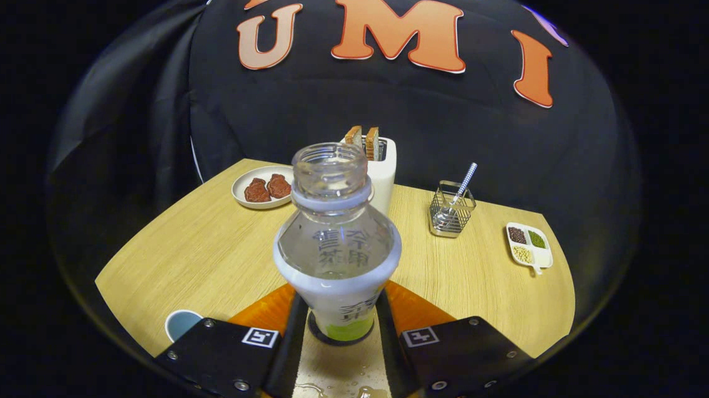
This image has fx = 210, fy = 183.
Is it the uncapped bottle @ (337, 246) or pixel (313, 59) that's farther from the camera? That would be pixel (313, 59).
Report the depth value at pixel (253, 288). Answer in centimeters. Depth: 25.8 centimeters.
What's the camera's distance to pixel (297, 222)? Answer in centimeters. Approximately 8.9 centimeters.
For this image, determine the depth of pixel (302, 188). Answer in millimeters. 77 millimeters or so.
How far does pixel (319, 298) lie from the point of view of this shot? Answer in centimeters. Somewhere near 8.7 centimeters.
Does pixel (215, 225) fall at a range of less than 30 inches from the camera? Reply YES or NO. YES
